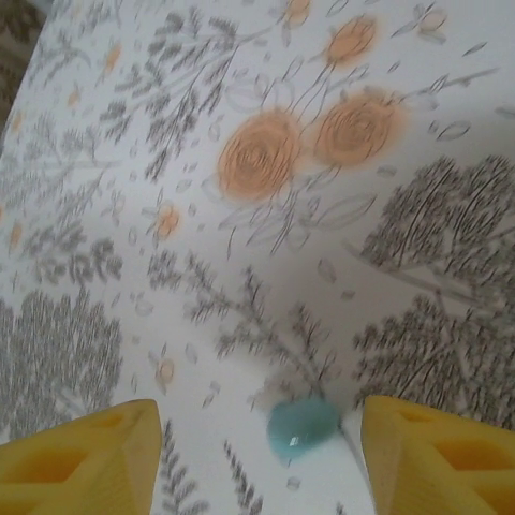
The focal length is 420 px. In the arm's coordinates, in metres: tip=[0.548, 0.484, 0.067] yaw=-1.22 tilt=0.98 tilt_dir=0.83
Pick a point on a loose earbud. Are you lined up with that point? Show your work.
Loose earbud: at (298, 427)
Going straight down, the gripper lands at: (335, 418)
Offset right in the image: about -0.010 m
Offset up in the image: about -0.002 m
Image right, in the arm's axes = (cos(yaw), sin(yaw)) = (cos(-1.22), sin(-1.22)) = (0.344, -0.939)
Image up, in the arm's axes = (-sin(yaw), cos(yaw)) = (0.939, 0.344)
Move = offset right * image right + offset up * image up = -0.010 * (0.344, -0.939) + (-0.002) * (0.939, 0.344) = (-0.005, 0.009) m
Goal = tip + move = (0.548, 0.484) + (-0.005, 0.009) = (0.543, 0.493) m
Length of the move = sqrt((-0.005)^2 + 0.009^2) = 0.010 m
Lined up (within 0.02 m)? 0.010 < 0.02, so yes
